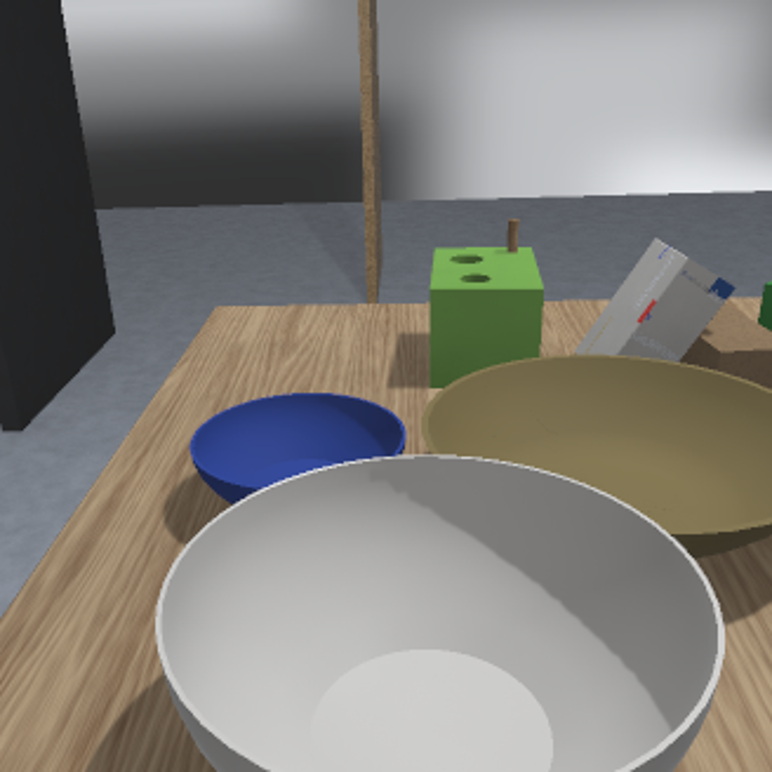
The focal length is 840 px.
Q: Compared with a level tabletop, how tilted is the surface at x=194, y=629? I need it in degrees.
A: approximately 68 deg
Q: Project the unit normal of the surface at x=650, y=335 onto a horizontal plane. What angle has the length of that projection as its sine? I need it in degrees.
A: approximately 89 deg
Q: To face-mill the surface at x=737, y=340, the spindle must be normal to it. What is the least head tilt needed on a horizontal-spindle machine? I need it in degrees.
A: approximately 89 deg
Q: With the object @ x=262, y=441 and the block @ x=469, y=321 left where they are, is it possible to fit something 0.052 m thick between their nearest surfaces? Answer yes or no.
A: yes
